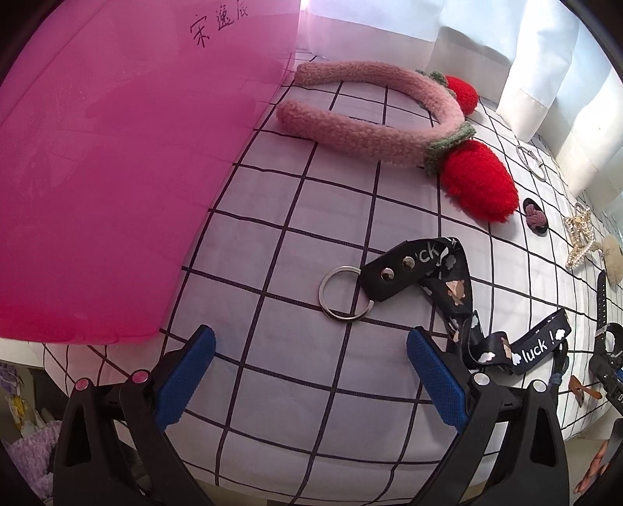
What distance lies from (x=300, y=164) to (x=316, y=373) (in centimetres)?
12.9

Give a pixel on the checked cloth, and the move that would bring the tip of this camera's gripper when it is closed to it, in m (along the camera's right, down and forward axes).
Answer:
[292, 195], offset (-0.012, -0.075, 0.013)

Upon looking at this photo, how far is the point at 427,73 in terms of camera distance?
0.545 ft

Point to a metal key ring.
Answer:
[345, 293]

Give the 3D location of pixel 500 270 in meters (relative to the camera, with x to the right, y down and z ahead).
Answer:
(0.134, 0.007, 0.131)

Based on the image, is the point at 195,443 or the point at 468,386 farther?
the point at 195,443

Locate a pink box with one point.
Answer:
(97, 175)

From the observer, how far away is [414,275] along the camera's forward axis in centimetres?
11.8

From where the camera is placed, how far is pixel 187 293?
12.0cm

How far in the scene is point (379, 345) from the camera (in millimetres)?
115

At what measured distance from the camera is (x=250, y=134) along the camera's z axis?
154 millimetres

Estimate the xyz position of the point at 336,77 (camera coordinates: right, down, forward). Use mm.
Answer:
(25, -186, 189)

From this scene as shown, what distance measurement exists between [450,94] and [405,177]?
4.49 inches

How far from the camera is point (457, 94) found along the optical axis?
0.533 feet

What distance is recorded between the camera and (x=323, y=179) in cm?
14.9

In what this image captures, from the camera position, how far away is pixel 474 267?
0.429 feet

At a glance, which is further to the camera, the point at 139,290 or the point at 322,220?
the point at 322,220

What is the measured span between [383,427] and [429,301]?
7.5 centimetres

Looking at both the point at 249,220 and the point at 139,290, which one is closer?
the point at 139,290

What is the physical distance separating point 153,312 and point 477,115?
0.364m
